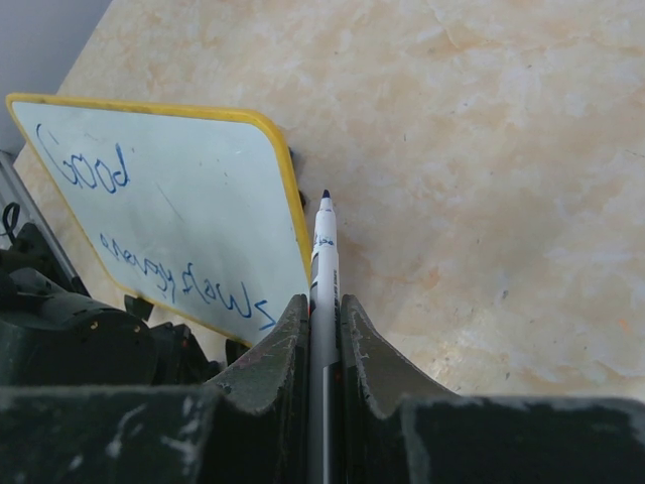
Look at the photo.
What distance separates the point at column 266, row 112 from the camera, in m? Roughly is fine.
About 0.47 meters.
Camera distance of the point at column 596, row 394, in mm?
About 267 millimeters.
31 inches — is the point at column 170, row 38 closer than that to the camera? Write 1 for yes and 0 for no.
1
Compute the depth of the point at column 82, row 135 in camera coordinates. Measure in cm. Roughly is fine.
About 33 centimeters.
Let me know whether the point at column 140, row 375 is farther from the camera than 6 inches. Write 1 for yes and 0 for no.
1
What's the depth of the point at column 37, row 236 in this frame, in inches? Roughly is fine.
About 25 inches.
